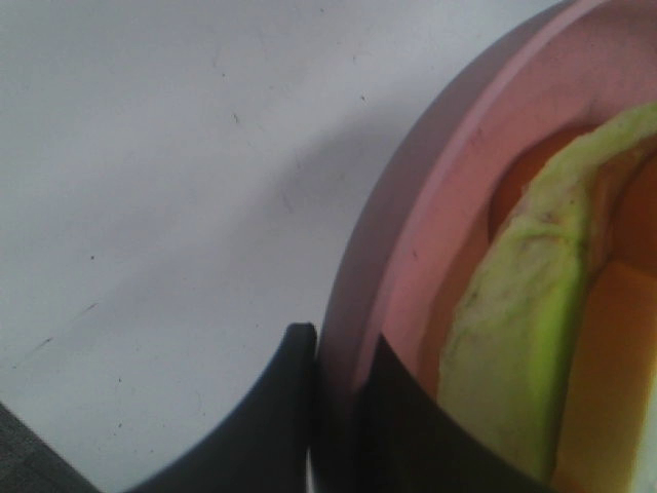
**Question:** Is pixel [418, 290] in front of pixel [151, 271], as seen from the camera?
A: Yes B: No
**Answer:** A: Yes

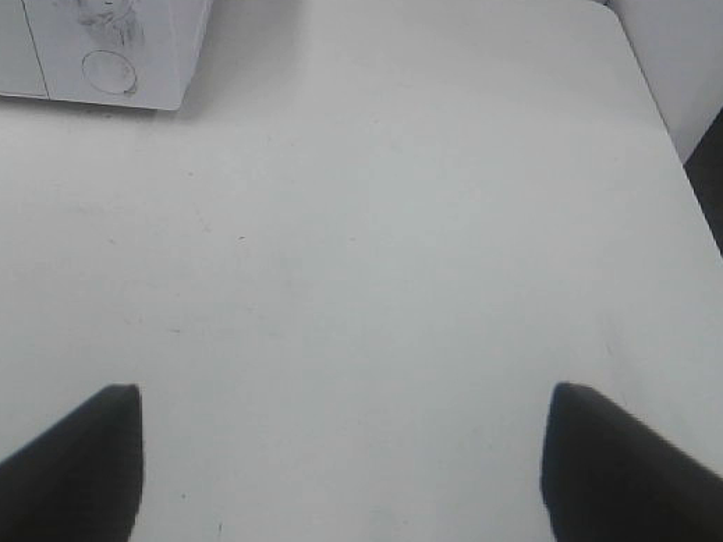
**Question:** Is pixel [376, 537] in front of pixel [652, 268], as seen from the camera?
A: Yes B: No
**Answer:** A: Yes

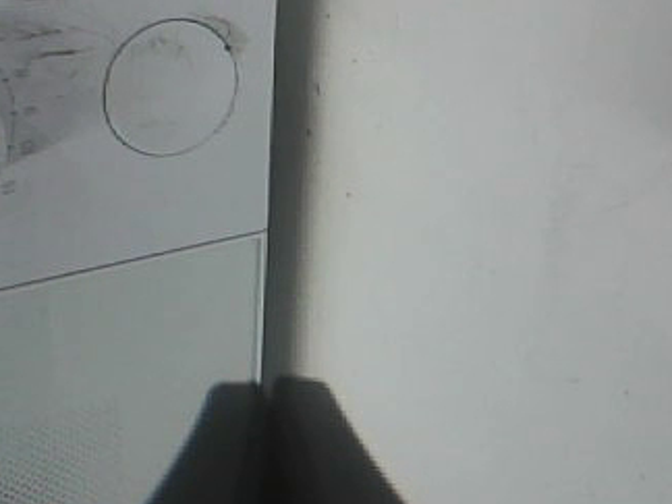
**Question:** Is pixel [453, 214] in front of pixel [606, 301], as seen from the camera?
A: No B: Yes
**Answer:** A: No

